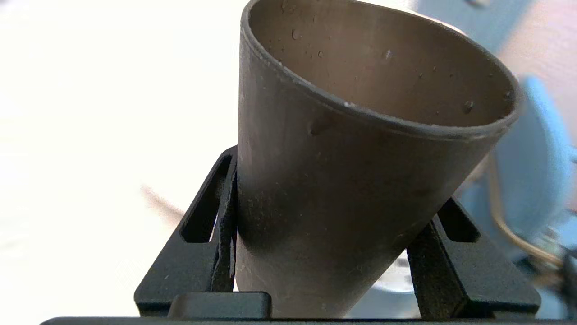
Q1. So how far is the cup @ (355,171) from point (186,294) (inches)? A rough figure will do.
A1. 2 in

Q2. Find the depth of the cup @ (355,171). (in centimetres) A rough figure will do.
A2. 6 cm

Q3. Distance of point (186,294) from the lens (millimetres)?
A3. 66 mm

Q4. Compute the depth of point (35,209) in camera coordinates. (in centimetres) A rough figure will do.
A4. 25 cm

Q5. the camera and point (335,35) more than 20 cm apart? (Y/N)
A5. N

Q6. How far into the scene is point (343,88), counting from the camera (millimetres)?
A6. 125 mm

